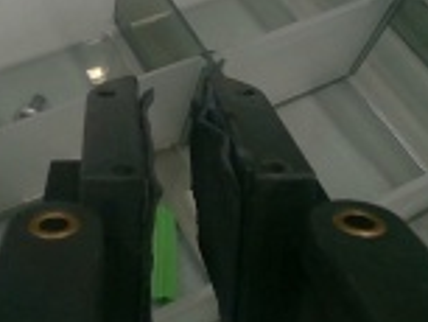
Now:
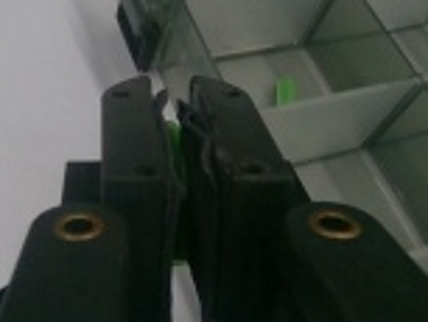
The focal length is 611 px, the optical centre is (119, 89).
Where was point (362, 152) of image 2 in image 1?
hidden
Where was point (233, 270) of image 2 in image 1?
on the gripper
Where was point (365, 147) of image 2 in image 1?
hidden
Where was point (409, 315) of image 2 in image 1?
on the gripper
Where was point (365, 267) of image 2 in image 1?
on the gripper
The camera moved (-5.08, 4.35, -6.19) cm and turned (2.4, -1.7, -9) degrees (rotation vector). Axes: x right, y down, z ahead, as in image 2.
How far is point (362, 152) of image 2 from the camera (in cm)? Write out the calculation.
Match in image 1: hidden, so can't triangulate
Depth ≈ 21.5 cm
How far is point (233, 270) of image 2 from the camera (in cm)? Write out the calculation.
Match in image 1: it moves with the camera, so can't triangulate
Depth ≈ 7.7 cm
